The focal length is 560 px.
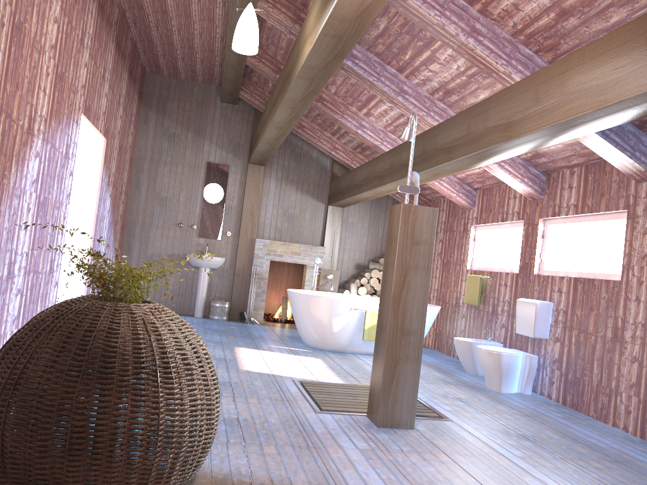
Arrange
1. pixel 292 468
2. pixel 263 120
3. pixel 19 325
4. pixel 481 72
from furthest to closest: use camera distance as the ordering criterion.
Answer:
1. pixel 263 120
2. pixel 481 72
3. pixel 19 325
4. pixel 292 468

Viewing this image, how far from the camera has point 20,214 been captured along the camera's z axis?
3.86 metres

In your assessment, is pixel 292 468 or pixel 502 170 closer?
pixel 292 468

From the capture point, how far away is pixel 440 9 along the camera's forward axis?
3.95 m

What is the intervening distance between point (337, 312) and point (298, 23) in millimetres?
3122

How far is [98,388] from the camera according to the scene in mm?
2002

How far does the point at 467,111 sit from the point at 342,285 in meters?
5.17

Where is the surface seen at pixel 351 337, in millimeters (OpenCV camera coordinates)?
(328, 1109, 6535)

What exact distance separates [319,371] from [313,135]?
13.9 ft

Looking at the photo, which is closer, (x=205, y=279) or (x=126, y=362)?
(x=126, y=362)

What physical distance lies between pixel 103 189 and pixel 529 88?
16.1 feet

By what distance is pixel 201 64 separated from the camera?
7941 mm

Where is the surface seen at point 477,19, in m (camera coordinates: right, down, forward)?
(1.10, -1.59, 4.00)

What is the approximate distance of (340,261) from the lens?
30.3ft

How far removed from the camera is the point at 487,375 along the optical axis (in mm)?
5425

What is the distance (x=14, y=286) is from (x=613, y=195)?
4761mm

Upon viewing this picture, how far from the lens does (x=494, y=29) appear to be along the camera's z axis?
13.2 ft

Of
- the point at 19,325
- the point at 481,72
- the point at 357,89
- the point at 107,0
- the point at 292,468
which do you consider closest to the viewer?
the point at 292,468

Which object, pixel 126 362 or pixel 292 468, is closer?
pixel 126 362

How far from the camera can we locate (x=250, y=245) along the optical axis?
8831mm

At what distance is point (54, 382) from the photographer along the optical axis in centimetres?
199

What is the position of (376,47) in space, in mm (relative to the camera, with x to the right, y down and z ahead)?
(503, -1835, 5276)

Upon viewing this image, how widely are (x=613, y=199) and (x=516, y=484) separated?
2871mm
